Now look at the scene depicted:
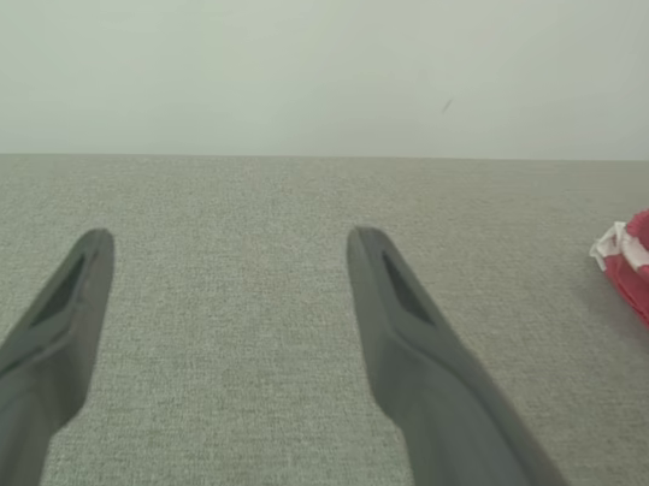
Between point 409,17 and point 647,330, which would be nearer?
point 647,330

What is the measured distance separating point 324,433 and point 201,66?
46.6cm

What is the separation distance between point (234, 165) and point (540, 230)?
8.64 inches

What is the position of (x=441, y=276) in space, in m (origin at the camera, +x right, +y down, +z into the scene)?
(0.063, 0.018, 0.340)

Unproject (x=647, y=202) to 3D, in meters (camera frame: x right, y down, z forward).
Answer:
(0.231, -0.030, 0.463)

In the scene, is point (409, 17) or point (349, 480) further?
point (409, 17)

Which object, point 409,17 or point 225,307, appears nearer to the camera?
point 225,307

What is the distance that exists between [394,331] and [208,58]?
56.6 centimetres

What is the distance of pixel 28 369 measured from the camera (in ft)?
0.241

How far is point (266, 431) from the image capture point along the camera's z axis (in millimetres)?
242

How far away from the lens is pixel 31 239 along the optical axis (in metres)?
0.336

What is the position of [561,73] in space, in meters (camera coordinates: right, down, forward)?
(0.257, -0.187, 0.687)

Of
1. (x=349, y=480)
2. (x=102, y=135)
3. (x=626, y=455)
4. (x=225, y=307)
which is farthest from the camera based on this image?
(x=102, y=135)

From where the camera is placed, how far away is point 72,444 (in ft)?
0.733

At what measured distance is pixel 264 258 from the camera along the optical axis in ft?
1.112

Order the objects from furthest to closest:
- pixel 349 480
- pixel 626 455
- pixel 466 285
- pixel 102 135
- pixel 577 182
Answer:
1. pixel 102 135
2. pixel 577 182
3. pixel 466 285
4. pixel 626 455
5. pixel 349 480

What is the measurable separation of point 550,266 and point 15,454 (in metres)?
0.339

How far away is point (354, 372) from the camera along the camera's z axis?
27.3cm

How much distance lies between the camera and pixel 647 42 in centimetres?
68.8

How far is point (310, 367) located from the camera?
27.2 cm

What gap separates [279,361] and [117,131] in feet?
1.450

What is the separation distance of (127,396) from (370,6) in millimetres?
497

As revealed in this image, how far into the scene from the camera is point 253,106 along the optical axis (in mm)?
636
